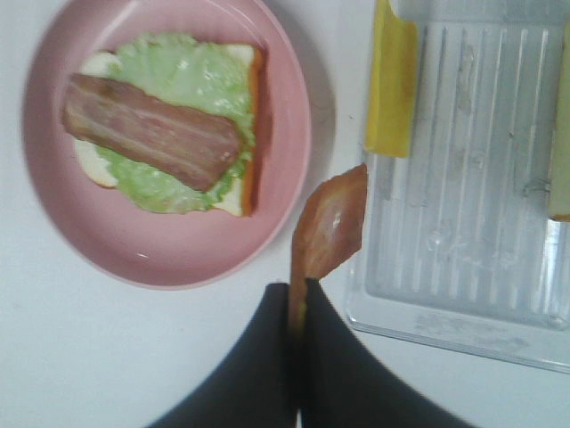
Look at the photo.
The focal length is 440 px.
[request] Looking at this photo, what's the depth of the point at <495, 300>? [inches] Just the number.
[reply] 10.5
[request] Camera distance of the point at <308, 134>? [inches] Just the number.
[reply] 10.2
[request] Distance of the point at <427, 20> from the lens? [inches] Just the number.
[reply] 10.6
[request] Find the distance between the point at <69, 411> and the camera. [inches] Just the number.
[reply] 13.7
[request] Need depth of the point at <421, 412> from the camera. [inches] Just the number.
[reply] 2.5
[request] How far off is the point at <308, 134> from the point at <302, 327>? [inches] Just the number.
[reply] 7.0
